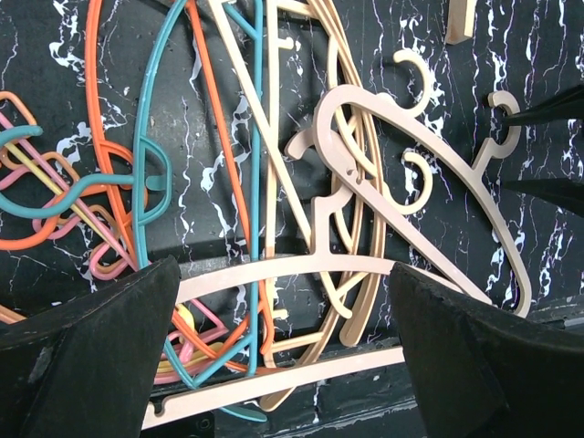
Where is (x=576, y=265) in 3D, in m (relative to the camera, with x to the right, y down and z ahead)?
(0.438, 0.066, 0.532)

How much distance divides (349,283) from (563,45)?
43.1 centimetres

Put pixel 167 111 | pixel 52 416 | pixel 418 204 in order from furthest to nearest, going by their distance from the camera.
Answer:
pixel 418 204 → pixel 167 111 → pixel 52 416

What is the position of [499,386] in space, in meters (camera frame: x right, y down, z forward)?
(0.042, 0.033, 0.070)

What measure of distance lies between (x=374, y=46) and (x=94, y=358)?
1.200 ft

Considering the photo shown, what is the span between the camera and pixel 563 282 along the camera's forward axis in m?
0.53

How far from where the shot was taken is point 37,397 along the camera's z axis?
67 millimetres

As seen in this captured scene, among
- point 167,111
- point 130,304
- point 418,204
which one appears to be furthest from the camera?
point 418,204

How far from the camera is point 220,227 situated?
317 millimetres

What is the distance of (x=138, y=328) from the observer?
110 mm

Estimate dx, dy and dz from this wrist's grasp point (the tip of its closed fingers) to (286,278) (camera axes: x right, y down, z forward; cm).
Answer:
(0.3, 3.7, 19.9)

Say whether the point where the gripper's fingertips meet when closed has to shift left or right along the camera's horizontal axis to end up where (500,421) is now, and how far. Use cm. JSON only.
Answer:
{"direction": "right", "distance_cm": 4.5}

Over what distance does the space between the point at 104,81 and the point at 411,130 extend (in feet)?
0.90

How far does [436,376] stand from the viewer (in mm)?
99

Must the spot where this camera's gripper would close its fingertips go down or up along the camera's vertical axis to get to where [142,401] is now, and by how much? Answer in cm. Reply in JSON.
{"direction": "down", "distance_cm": 3.9}

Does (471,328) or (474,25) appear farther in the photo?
(474,25)

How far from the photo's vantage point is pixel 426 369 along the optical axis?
107 mm

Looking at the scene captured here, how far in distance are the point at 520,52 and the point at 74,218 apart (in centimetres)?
51.8

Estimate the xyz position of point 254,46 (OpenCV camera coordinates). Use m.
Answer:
(-0.027, -0.152, 0.308)

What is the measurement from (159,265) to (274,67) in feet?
0.71

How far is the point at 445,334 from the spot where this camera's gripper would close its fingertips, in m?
0.07

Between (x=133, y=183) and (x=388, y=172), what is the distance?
0.25 metres

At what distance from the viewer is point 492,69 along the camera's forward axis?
0.42 metres

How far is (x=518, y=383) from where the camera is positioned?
0.211ft

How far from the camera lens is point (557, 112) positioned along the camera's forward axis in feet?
1.19

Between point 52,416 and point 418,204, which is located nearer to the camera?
point 52,416

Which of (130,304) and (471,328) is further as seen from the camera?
(130,304)
